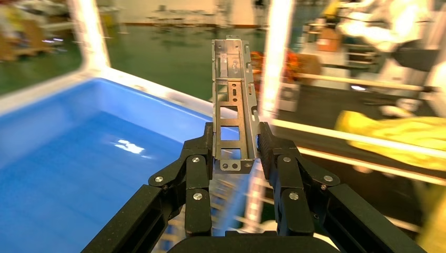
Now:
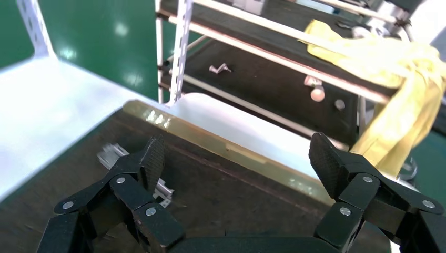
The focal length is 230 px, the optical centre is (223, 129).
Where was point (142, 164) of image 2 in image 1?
on the gripper
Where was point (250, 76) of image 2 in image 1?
hidden
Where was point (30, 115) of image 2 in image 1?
out of view
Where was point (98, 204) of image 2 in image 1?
on the gripper
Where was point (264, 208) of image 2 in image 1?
out of view
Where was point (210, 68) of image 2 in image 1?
hidden
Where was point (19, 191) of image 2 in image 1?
out of view
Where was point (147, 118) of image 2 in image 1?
out of view
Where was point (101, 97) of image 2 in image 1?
hidden
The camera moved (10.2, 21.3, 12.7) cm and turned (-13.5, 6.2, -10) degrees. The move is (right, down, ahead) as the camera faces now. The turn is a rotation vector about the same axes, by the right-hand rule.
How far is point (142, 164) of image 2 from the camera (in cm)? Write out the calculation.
Same point in image 1: it moves with the camera, so can't triangulate
Depth by eye ≈ 11.7 cm
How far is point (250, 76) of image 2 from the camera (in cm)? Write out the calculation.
Same point in image 1: hidden, so can't triangulate
Depth by eye ≈ 136.1 cm
